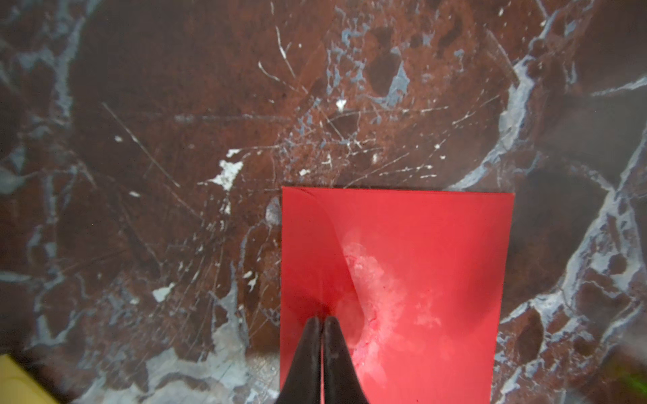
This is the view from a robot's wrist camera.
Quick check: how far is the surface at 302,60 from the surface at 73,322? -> The distance separating the surface at 302,60 and the surface at 73,322 is roughly 12.5 cm.
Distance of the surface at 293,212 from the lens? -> Relative to the camera, the surface at 293,212 sits at a depth of 9.3 cm.
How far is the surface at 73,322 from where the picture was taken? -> The camera's distance to the surface at 73,322 comes out to 8.3 cm.
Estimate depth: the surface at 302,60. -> The scene depth at the surface at 302,60 is 8.9 cm.
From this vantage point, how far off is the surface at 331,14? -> From the lens, the surface at 331,14 is about 8.9 cm away.
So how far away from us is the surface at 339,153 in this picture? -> By my estimate, the surface at 339,153 is 9.5 cm from the camera.
